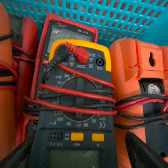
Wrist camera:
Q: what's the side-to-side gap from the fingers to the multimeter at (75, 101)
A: 0.5 centimetres to the left
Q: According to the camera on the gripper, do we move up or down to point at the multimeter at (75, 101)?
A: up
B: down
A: A
